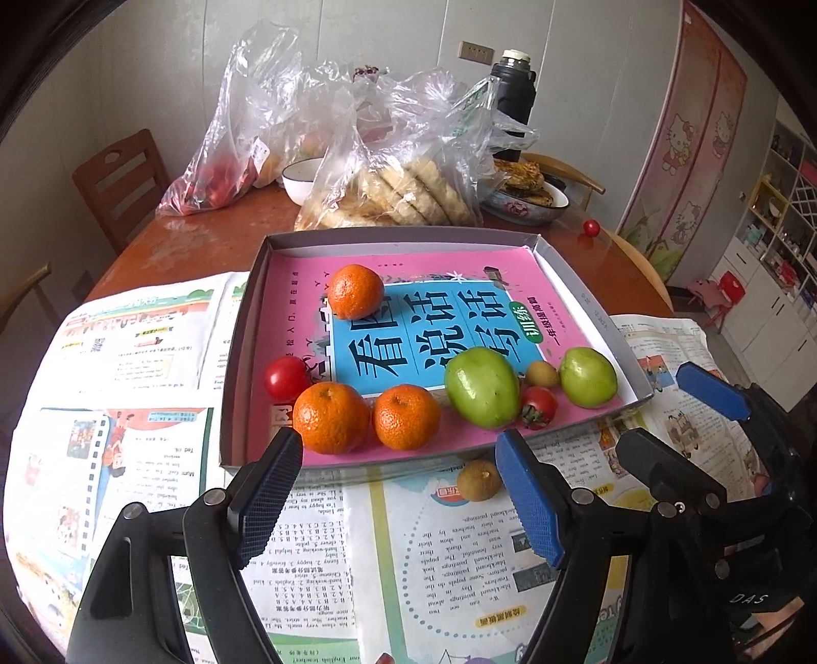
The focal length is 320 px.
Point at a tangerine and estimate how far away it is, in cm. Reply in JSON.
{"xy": [407, 411], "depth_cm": 16.7}
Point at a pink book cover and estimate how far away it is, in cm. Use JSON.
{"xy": [443, 305], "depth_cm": 26.8}
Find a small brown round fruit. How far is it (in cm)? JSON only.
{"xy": [478, 480], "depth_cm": 16.0}
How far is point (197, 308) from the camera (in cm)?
25.6
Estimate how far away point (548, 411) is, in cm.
18.1
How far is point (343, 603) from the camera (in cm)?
12.6
